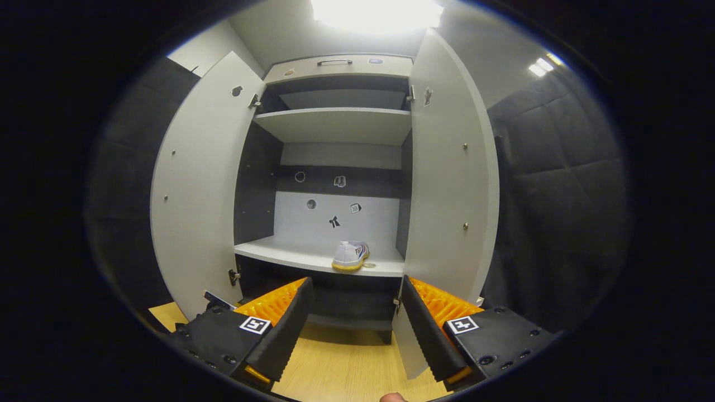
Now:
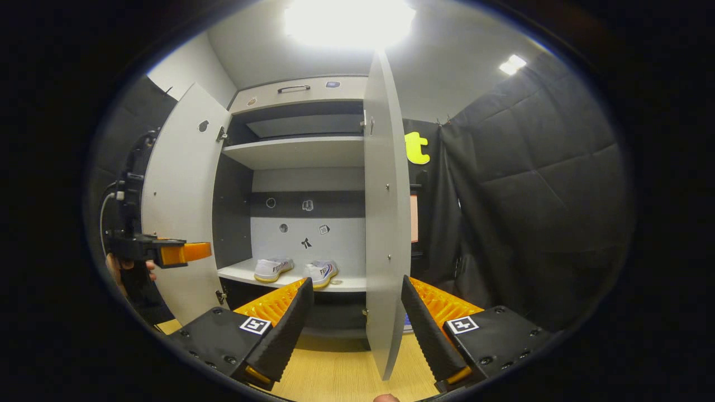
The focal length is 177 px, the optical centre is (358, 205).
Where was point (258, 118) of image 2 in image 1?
[293, 89]
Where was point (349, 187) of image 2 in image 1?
[385, 166]
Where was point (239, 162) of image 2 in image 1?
[270, 133]
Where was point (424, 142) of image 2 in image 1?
hidden
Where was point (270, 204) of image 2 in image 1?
[299, 178]
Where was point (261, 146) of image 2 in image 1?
[298, 114]
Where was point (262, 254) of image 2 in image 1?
[285, 231]
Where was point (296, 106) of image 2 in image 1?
[337, 77]
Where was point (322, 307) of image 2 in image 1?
[349, 294]
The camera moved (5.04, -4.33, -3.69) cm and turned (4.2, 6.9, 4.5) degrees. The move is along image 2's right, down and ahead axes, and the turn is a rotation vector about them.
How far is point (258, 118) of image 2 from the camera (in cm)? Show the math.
In image 1: (293, 89)
Lens distortion: too large to triangulate
Estimated depth ≈ 48.9 cm
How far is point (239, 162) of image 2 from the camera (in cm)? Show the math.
In image 1: (270, 133)
Lens distortion: too large to triangulate
Estimated depth ≈ 54.9 cm
